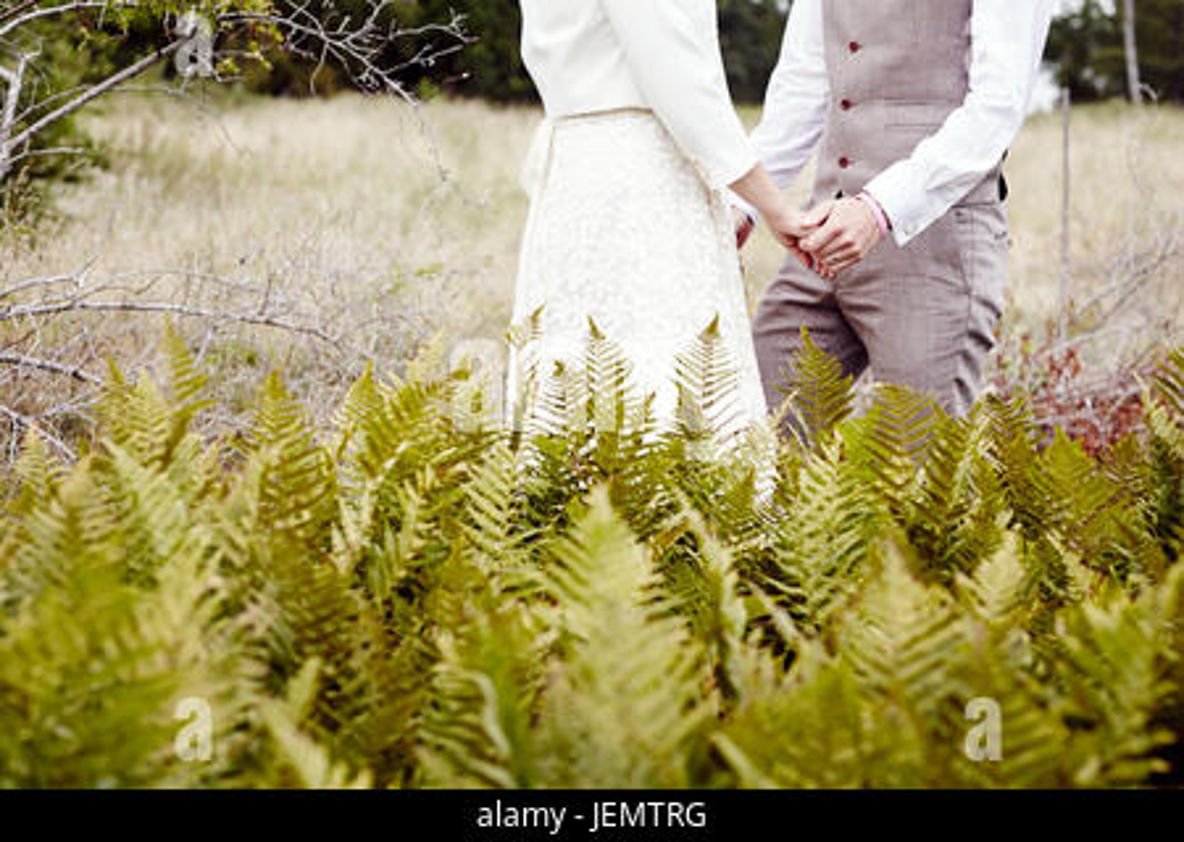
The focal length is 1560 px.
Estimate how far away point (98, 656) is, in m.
1.289
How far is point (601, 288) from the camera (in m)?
2.263
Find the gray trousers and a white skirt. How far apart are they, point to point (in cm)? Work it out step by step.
Gray trousers: at (898, 311), depth ≈ 253.3 cm
White skirt: at (630, 259), depth ≈ 226.0 cm
Offset across the image ≈ 44.5 cm
Depth offset = 253.3 - 226.0 = 27.3 cm
Total distance = √(offset across the image² + depth offset²) = √(44.5² + 27.3²) = 52.2 cm
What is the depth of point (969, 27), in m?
2.504
